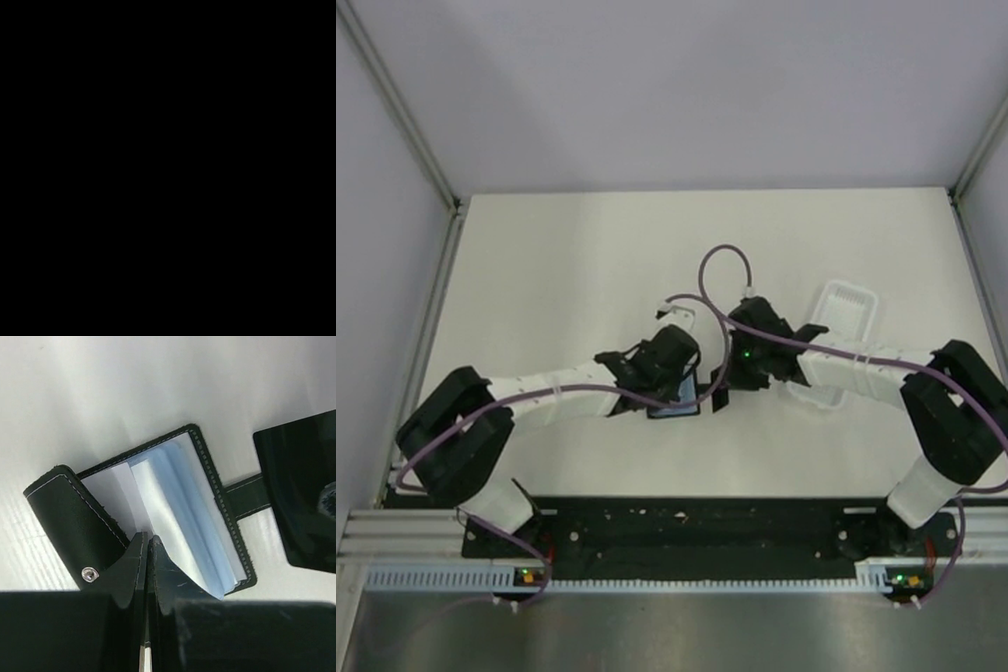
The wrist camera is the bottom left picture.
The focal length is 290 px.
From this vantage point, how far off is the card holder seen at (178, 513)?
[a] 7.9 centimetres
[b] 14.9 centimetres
b
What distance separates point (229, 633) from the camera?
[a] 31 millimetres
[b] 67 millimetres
a
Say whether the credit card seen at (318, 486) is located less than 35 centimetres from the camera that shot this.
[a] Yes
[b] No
a
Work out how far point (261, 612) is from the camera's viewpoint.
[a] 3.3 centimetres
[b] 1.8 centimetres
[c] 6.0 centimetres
a
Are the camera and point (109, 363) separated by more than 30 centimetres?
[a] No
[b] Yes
a
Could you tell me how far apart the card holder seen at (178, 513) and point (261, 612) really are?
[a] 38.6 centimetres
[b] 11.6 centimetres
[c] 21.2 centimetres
b
